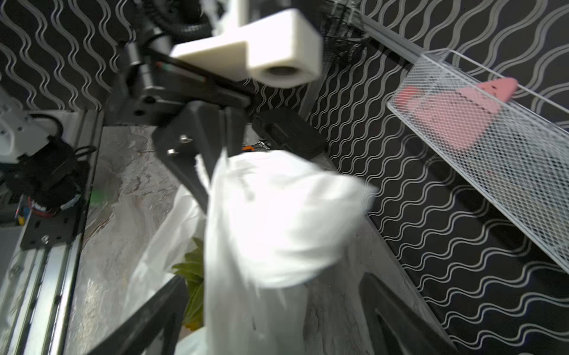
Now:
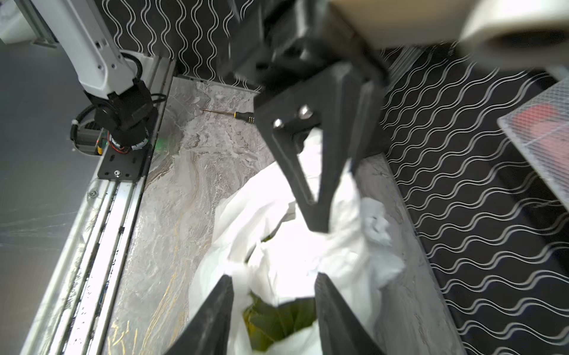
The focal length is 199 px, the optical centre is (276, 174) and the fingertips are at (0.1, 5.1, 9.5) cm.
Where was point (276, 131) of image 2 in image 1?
[173, 157]
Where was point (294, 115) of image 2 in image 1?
[177, 142]
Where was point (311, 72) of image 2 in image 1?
[177, 110]
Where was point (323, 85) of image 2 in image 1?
[186, 117]
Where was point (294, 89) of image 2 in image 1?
[172, 124]
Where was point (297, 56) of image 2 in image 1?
[155, 103]
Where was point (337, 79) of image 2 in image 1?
[193, 111]
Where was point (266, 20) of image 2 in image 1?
[128, 79]
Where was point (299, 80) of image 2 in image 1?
[174, 117]
